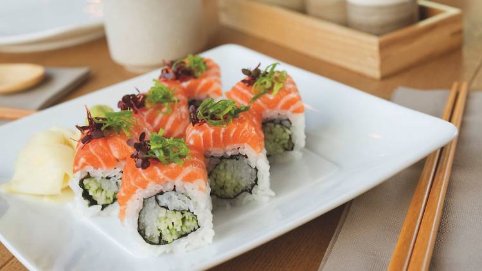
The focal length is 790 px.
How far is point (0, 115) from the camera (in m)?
0.516
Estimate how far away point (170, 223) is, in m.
0.370
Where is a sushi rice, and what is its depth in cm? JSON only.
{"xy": [170, 217], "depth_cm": 37.1}
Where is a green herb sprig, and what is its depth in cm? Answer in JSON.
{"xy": [216, 112], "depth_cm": 39.6}
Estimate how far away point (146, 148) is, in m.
0.365
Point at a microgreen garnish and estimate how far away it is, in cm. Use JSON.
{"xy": [158, 149], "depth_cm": 36.1}
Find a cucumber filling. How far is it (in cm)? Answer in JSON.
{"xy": [164, 223], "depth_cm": 37.0}
